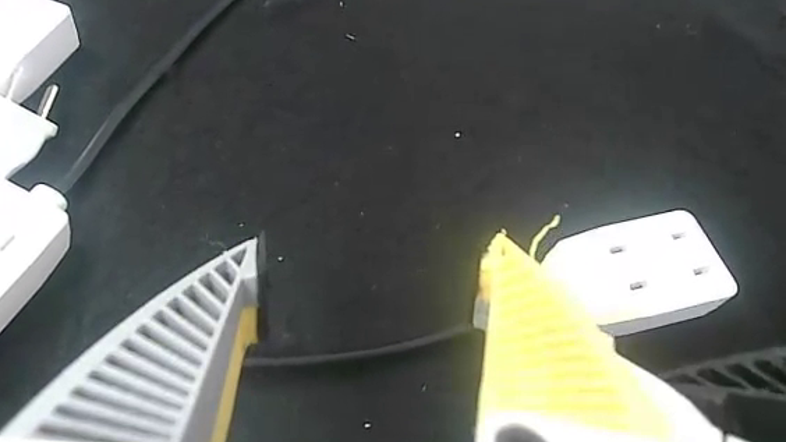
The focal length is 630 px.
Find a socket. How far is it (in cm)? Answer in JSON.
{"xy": [641, 272], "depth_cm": 18.6}
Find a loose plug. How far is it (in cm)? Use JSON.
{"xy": [11, 137], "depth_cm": 20.5}
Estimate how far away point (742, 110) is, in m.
0.254
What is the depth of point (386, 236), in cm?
20.9
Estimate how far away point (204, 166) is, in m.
0.220
